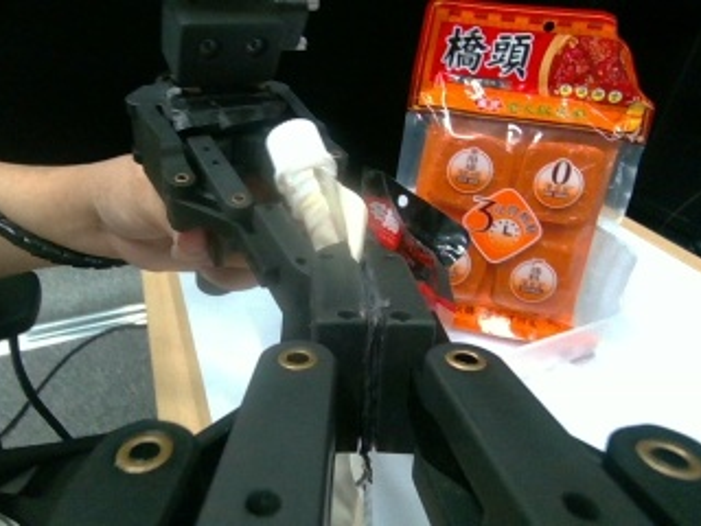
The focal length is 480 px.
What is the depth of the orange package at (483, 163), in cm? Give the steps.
Actual span: about 17.9 cm
Endpoints: (401, 151), (630, 187)
Span in pixels = sqrt((630 - 401)^2 + (187 - 151)^2) = 232 px
Depth = focal length * actual span / span in pixels = 480 * 17.9 / 232 = 37.0 cm
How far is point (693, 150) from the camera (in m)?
1.355
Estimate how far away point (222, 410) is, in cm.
36.4
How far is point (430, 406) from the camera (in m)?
0.072
